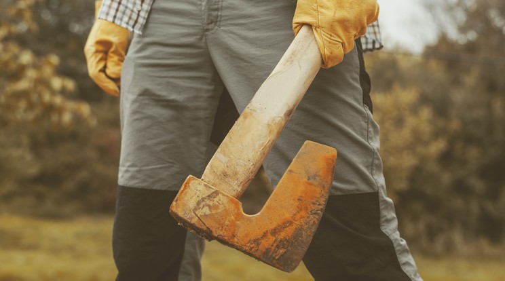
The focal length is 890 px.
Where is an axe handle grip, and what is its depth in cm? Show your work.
Position in the image: (264, 117)
Endpoints: (218, 189), (314, 38)
Span in pixels = sqrt((314 - 218)^2 + (189 - 38)^2) = 179 px
Actual span: about 24.3 cm
Distance from the camera = focal length * actual span / span in pixels = 890 * 24.3 / 179 = 120.8 cm
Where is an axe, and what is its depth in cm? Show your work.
Position in the image: (244, 163)
Endpoints: (239, 249), (309, 27)
Span in pixels = sqrt((309 - 239)^2 + (249 - 27)^2) = 233 px
Actual span: about 31.0 cm
Distance from the camera = focal length * actual span / span in pixels = 890 * 31.0 / 233 = 118.4 cm
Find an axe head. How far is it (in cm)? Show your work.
Position in the image: (273, 218)
Endpoints: (182, 225), (328, 194)
Span in pixels = sqrt((328 - 182)^2 + (225 - 194)^2) = 149 px
Actual span: about 19.4 cm
Distance from the camera = focal length * actual span / span in pixels = 890 * 19.4 / 149 = 115.9 cm
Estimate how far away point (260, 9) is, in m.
1.329
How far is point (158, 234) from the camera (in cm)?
141.8
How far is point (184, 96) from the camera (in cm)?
138.6
